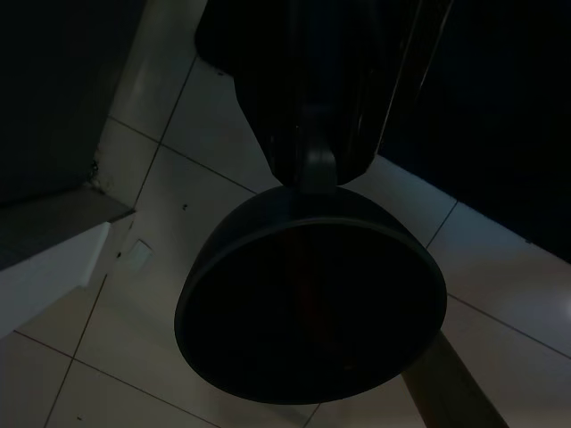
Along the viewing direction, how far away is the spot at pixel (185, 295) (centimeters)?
8.6 centimeters
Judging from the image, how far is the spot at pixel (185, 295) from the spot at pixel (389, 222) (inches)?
2.0 inches
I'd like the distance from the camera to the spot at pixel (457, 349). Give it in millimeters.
473 millimeters
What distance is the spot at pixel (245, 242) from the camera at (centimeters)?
7.5 centimeters
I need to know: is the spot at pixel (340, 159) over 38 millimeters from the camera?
Yes
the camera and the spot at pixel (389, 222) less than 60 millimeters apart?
No
